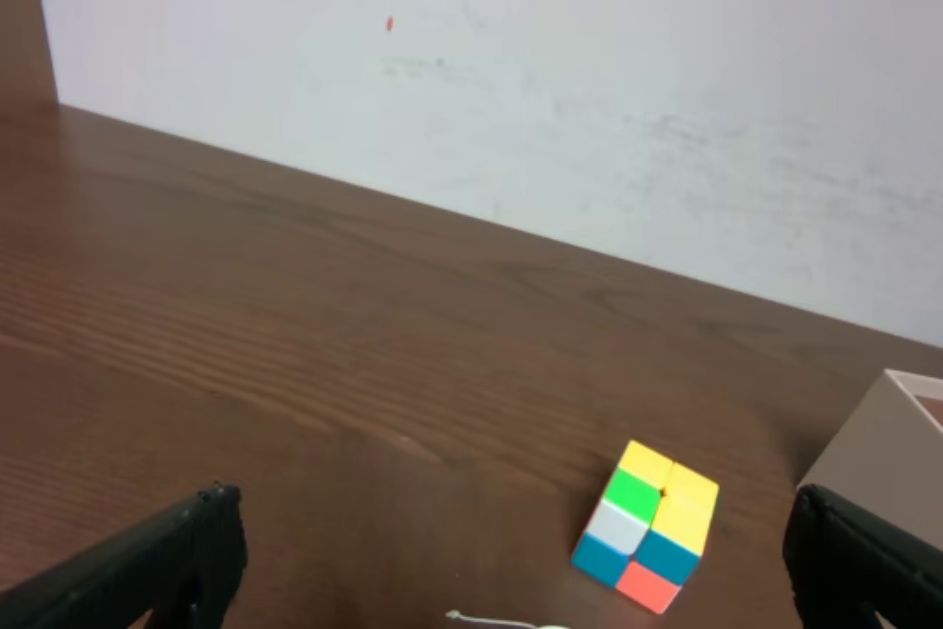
Q: In gripper terms, how much left/right and up/down until the tool tip points at the cube at <640, 547>? No need to be exact.
A: 2 inches to the right, 5 inches down
Q: How far in the gripper's pointing direction does the cube at <640, 547> lie beyond the fingertips? No need to be exact.
A: Approx. 5 inches
